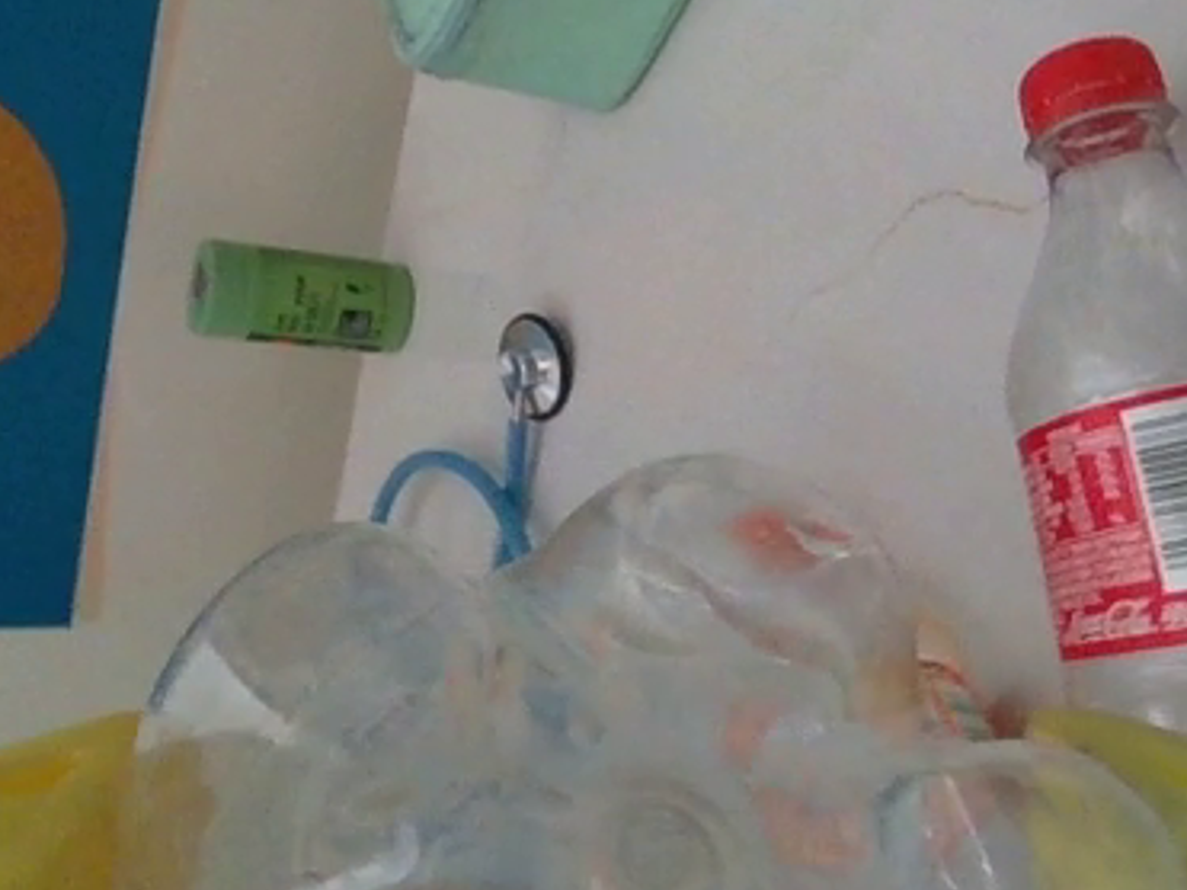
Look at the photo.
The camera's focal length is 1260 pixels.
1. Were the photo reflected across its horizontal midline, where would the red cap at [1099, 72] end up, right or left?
right
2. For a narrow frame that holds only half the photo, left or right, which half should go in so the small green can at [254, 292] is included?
left
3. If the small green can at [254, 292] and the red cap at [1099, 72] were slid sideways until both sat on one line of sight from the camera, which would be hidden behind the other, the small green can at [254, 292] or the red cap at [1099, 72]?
the small green can
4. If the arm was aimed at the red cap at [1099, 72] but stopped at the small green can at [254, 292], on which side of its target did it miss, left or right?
left
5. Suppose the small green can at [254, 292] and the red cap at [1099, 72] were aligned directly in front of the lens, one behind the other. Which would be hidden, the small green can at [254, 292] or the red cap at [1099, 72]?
the small green can
